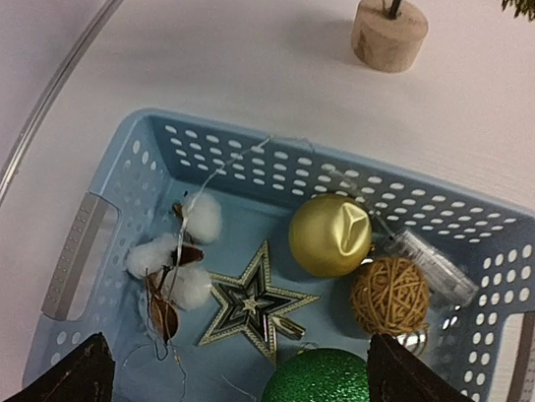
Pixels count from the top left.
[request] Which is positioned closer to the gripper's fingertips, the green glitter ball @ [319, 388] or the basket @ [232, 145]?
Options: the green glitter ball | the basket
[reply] the green glitter ball
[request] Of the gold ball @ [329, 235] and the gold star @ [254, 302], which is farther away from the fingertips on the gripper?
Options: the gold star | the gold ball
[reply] the gold star
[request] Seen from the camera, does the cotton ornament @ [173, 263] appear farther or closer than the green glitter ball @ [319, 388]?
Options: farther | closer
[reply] farther
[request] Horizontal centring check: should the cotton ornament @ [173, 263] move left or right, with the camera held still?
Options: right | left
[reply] right
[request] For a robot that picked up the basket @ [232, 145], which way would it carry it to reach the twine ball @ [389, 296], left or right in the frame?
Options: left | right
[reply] right
